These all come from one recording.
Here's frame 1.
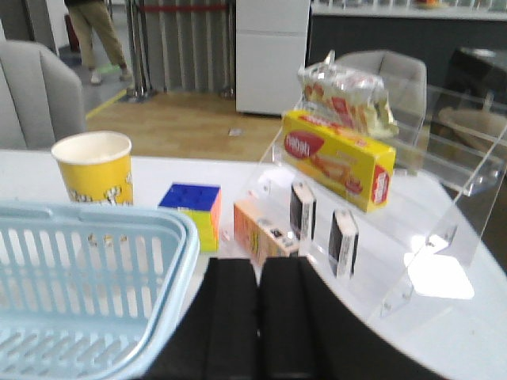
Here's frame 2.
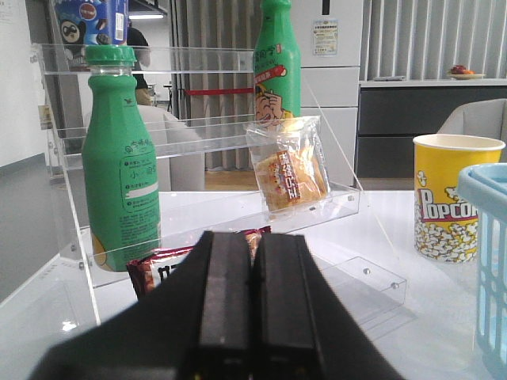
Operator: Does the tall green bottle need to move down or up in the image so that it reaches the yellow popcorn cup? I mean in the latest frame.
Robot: down
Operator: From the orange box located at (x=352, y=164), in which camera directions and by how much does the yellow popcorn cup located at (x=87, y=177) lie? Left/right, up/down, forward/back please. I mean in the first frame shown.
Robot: 38 centimetres left, 2 centimetres down, 8 centimetres forward
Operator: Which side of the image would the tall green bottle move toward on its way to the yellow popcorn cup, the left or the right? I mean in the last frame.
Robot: right
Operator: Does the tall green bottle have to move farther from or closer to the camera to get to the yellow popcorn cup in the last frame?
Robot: farther
